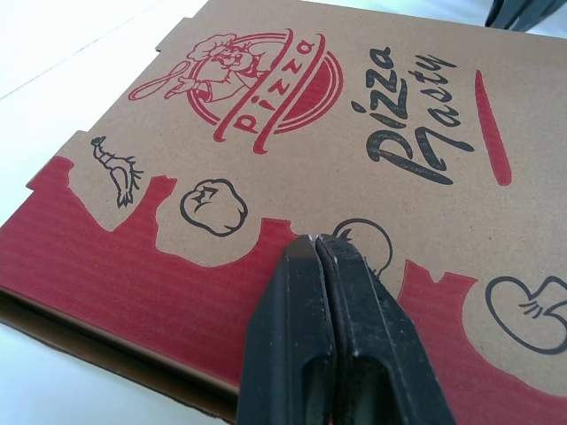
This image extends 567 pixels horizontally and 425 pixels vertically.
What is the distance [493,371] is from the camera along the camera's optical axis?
8.3cm

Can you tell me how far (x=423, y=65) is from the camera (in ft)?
0.487

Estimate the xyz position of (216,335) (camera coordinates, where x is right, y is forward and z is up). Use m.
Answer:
(-0.017, 0.089, -0.031)

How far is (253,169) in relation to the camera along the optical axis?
0.121 m

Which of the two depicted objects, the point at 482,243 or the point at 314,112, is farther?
the point at 314,112

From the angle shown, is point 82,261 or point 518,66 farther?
point 518,66

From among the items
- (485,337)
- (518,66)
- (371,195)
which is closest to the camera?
(485,337)

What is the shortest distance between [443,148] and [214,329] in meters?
0.096

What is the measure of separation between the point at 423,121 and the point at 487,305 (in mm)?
70

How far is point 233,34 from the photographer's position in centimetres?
16.8

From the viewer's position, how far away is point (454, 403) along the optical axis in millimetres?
77

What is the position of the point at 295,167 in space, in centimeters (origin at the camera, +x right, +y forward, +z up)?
(0.4, 12.0, 1.6)

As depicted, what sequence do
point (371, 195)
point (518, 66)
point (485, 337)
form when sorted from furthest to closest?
point (518, 66)
point (371, 195)
point (485, 337)

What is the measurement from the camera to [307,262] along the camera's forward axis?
0.251ft

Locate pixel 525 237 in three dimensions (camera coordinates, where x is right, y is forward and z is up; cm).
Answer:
(7.0, 10.1, -0.7)

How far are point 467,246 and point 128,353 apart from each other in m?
0.107

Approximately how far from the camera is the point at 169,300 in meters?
0.095

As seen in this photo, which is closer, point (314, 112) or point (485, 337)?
point (485, 337)

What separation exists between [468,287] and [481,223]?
0.022 m

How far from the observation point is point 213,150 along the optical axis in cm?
12.7

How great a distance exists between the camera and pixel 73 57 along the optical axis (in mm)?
228

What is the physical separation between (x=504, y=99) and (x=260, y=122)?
9.5 cm

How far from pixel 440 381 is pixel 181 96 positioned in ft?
0.439
